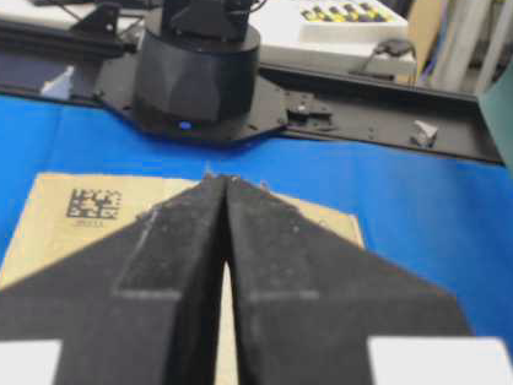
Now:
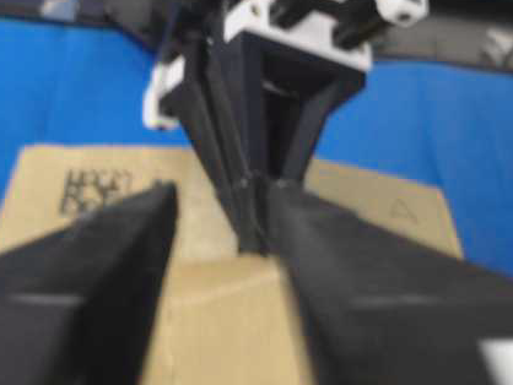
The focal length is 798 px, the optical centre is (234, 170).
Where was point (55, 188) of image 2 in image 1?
[63, 200]
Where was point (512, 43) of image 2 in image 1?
[434, 130]
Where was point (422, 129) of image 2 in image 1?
[357, 193]
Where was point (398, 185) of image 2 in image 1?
[323, 211]
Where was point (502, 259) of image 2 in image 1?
hidden
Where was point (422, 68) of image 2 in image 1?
[359, 147]
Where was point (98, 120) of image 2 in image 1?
hidden
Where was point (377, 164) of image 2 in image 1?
hidden
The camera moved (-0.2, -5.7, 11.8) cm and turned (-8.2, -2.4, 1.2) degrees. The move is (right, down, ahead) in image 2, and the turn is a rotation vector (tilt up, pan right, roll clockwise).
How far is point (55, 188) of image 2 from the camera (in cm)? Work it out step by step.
Same point in image 1: (63, 200)
Lens distortion: small
Corrected for the turn = (63, 200) rotated by (8.2, 2.4, -1.2) degrees = (96, 89)
Shift in y = 89 - 188 = -99 px
Pixels from centre = 89 - 170 = -81 px
Depth = (focal length · move down - pixels from centre · move ahead) / shift = (798 · (-5.7) - (-81) · 11.8) / (-99) = (-4548.6 - (-955.8)) / (-99) = -3592.8 / (-99) = 36.3 cm
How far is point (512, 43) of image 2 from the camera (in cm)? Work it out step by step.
Same point in image 1: (434, 130)
Lens distortion: small
Corrected for the turn = (434, 130) rotated by (8.2, 2.4, -1.2) degrees = (472, 8)
Shift in x = 472 - 512 = -40 px
Pixels from centre = 472 - 234 = 238 px
Depth = (focal length · move right - pixels from centre · move ahead) / shift = (798 · (-0.2) - 238 · 11.8) / (-40) = (-159.6 - 2808.4) / (-40) = -2968 / (-40) = 74.2 cm
